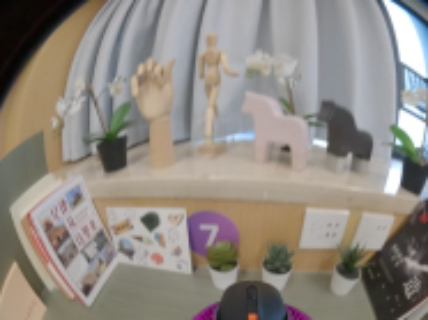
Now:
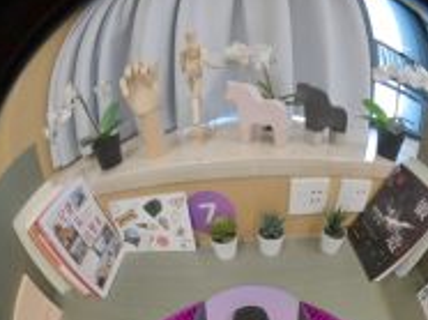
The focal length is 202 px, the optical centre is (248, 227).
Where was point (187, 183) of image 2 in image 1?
[189, 199]
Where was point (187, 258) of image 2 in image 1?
[182, 282]
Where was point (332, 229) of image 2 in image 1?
[346, 267]
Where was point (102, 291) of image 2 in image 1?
[87, 299]
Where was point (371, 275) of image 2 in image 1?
out of view
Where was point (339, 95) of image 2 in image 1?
[364, 120]
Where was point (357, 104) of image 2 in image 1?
[383, 131]
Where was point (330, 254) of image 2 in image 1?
[340, 295]
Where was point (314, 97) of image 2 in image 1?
[339, 117]
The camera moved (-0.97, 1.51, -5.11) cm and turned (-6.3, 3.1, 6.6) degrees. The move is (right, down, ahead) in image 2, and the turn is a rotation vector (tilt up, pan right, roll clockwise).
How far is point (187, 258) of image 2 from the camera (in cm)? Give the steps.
Match in image 1: (182, 282)
Lens distortion: too large to triangulate
Estimated depth ≈ 46.6 cm
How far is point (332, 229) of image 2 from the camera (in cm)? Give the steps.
Match in image 1: (346, 267)
Lens distortion: too large to triangulate
Estimated depth ≈ 43.7 cm
